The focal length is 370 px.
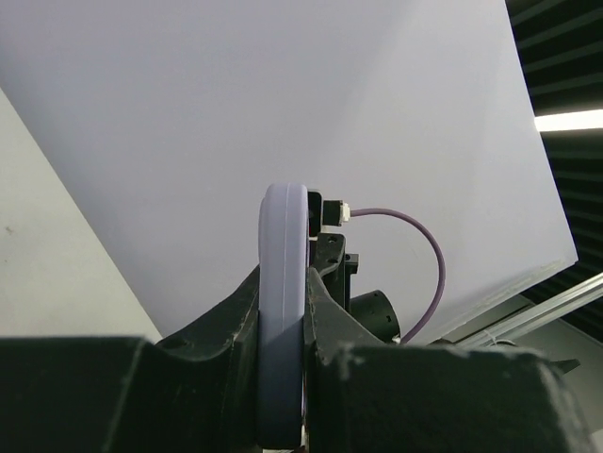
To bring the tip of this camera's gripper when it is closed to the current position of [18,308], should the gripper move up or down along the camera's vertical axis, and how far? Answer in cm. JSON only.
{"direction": "down", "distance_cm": 7.6}

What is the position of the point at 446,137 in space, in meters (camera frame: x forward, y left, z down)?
(0.786, -0.312, -0.199)

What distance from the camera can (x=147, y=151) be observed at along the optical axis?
0.703 metres

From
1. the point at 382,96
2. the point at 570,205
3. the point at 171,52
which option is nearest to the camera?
the point at 171,52

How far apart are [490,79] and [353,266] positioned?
0.686 m

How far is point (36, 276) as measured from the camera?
0.489 m

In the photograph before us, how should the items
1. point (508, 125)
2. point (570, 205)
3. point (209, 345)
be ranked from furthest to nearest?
point (570, 205) > point (508, 125) > point (209, 345)

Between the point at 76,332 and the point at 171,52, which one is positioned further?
the point at 171,52

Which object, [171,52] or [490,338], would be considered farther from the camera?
[490,338]

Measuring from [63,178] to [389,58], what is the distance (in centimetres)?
66.8

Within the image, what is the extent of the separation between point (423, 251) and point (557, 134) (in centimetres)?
246.4

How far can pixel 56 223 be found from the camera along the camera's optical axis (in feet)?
1.908

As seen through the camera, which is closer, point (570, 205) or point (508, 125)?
point (508, 125)

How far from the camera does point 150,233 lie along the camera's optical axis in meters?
0.733

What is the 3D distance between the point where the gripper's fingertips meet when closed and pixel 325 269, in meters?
0.109

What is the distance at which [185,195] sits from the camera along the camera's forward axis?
729 millimetres

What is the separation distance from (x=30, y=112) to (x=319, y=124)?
532mm

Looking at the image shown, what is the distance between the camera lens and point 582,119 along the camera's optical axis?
90.39 inches

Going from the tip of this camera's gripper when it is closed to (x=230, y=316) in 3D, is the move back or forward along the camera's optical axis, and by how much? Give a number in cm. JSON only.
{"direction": "back", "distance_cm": 5.8}

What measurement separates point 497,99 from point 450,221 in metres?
0.277

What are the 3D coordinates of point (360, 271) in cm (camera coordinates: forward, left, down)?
(82.1, -13.4, 8.9)

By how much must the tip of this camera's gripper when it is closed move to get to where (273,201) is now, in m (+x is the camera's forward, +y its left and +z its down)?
(-0.041, 0.003, -0.026)

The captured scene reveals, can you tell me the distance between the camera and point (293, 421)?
8.9cm

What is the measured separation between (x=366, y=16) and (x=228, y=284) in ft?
1.969

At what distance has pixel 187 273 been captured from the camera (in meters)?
0.760

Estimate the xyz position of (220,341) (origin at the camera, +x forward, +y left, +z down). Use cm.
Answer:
(7.6, 1.6, 2.3)

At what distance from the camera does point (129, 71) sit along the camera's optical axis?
0.672 meters
